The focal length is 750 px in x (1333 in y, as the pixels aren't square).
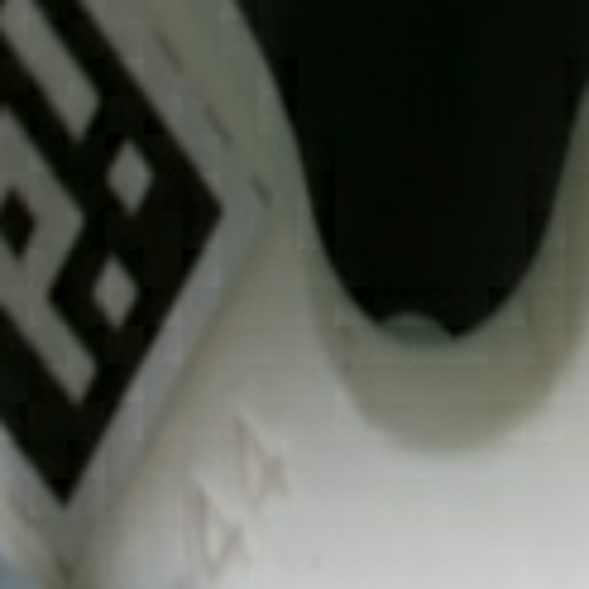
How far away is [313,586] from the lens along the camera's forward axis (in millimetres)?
67

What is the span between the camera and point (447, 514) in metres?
0.065

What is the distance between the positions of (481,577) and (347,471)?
0.013 m

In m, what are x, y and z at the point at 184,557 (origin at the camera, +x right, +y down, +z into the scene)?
(-0.009, 0.013, 0.067)

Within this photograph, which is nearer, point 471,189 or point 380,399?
point 380,399

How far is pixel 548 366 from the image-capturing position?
0.064 meters

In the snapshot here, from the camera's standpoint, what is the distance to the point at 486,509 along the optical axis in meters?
0.065

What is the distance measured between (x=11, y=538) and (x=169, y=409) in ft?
0.048

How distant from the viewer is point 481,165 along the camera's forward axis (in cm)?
10.0

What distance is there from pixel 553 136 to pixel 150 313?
2.35 inches

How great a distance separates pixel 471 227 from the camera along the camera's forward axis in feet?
0.334

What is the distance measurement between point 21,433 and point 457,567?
0.037 m

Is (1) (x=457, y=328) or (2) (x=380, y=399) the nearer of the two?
(2) (x=380, y=399)

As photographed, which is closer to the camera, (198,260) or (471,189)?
(198,260)

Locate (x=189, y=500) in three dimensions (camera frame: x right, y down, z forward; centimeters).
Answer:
(-0.9, 1.0, 6.6)

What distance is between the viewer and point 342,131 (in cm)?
10.0

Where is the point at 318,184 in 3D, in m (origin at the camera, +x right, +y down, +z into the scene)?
(0.003, -0.008, 0.101)

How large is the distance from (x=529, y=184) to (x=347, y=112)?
2.5cm

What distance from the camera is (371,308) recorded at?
104mm

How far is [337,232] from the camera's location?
0.336 ft
